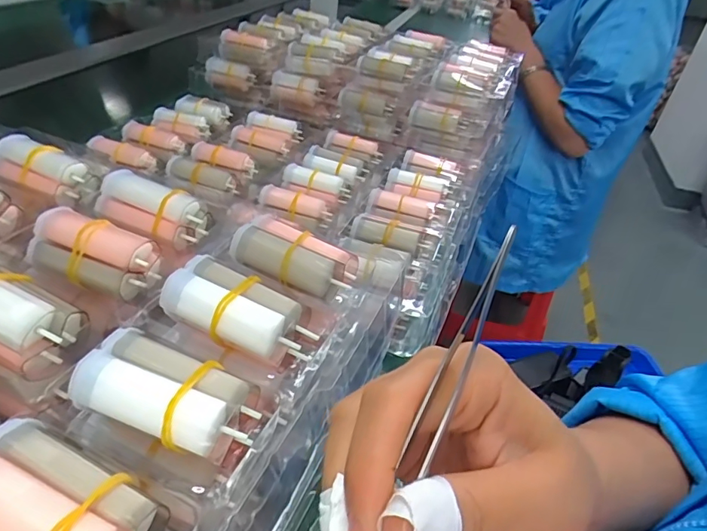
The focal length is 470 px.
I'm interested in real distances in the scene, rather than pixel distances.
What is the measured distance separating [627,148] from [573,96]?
0.653 ft

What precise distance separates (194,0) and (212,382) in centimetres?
201.4

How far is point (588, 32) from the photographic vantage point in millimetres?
933

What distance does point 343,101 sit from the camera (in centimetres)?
56.3

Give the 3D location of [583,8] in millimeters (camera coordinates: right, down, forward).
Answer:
(475, -530, 979)

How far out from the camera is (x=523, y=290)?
1.14 meters

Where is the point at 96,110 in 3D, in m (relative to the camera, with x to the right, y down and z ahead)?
(-0.832, -0.502, 1.539)

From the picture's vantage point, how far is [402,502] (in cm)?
12.5

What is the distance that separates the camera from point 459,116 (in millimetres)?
543

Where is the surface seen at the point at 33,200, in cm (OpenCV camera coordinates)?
(-20.0, -4.1, 29.7)

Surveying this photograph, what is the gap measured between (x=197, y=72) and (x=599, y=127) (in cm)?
72.3

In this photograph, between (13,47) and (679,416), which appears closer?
(679,416)

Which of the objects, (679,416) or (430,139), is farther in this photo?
(430,139)

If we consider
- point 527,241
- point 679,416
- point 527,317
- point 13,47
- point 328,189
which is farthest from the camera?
point 13,47

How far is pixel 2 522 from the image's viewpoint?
0.14 metres

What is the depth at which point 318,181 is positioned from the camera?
1.502 ft

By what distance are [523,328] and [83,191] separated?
113.5cm

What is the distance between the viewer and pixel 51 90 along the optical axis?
55.86 inches

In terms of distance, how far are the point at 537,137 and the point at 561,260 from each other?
0.33 meters

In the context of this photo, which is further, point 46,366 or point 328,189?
point 328,189

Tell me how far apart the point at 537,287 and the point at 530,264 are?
95 mm

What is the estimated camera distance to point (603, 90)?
869 mm

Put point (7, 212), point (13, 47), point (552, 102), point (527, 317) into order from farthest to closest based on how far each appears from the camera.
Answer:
1. point (13, 47)
2. point (527, 317)
3. point (552, 102)
4. point (7, 212)
